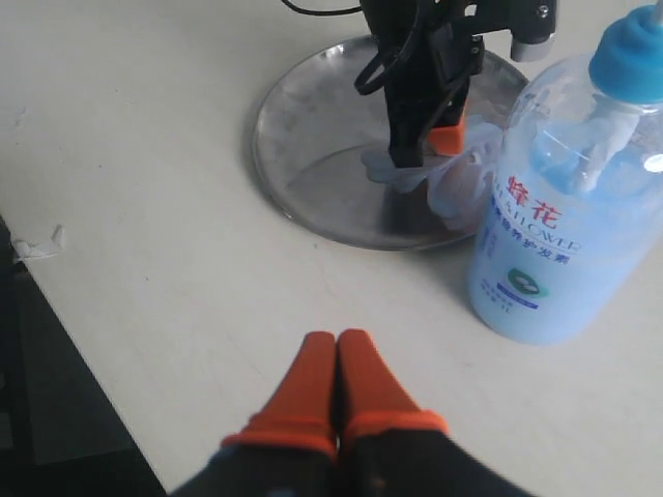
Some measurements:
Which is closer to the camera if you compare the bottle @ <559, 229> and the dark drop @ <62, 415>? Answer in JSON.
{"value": "bottle"}
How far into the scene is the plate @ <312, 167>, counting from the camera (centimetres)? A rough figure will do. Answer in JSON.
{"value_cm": 46}
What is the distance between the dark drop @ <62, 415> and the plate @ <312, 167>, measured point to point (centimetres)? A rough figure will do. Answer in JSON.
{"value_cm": 27}
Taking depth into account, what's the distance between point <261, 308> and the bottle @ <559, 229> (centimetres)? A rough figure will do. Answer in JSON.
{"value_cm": 23}
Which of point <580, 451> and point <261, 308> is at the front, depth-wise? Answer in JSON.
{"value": "point <580, 451>"}
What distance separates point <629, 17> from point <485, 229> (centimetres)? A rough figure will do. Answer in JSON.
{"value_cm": 14}
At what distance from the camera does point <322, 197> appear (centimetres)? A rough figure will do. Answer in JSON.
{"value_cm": 44}
